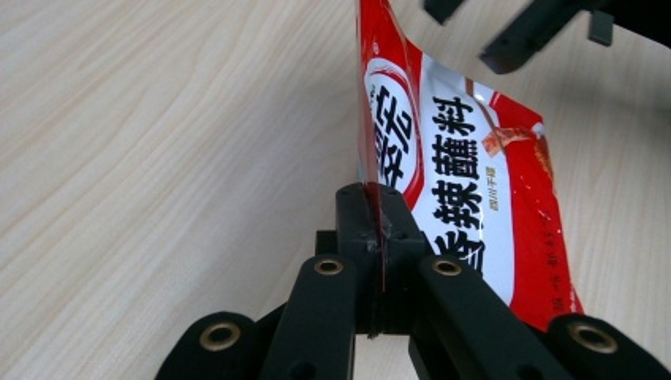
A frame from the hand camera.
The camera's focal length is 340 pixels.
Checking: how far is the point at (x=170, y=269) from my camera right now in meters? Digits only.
0.186
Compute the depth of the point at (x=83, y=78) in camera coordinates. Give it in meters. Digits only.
0.229
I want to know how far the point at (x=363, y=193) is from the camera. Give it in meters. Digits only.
0.124
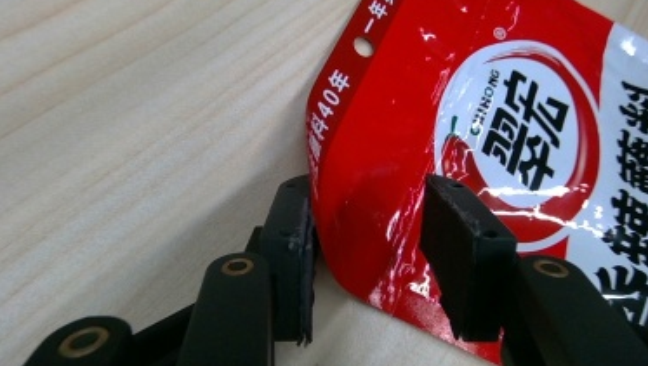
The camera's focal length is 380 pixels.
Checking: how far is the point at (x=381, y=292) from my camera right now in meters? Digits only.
0.113
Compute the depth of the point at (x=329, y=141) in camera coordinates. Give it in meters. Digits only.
0.105
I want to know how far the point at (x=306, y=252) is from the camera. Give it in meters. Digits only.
0.076
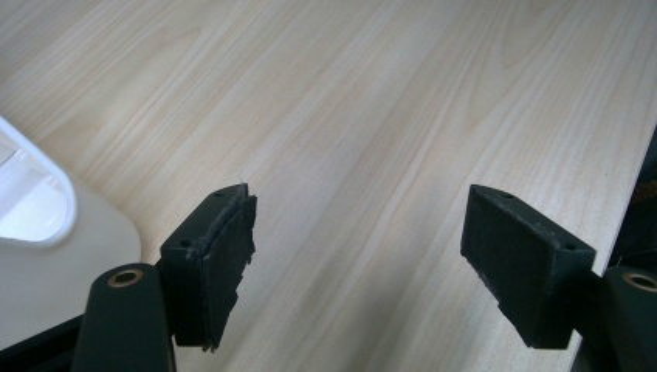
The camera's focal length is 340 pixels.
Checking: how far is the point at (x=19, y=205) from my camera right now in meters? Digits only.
0.168
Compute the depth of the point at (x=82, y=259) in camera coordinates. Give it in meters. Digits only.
0.118
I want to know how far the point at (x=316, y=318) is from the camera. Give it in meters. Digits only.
0.135
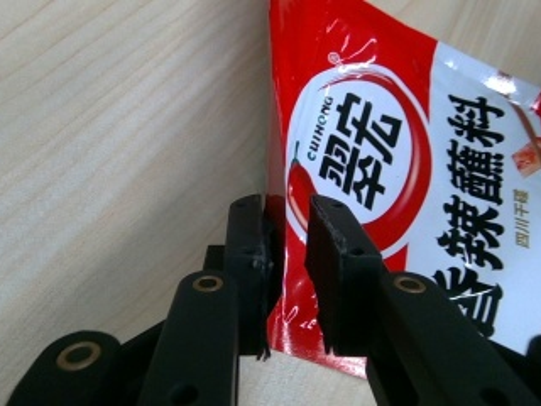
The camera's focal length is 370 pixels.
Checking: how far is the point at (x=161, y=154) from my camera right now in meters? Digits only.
0.121
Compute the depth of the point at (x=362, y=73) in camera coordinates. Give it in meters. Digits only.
0.157
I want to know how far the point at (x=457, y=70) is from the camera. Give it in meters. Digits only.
0.180
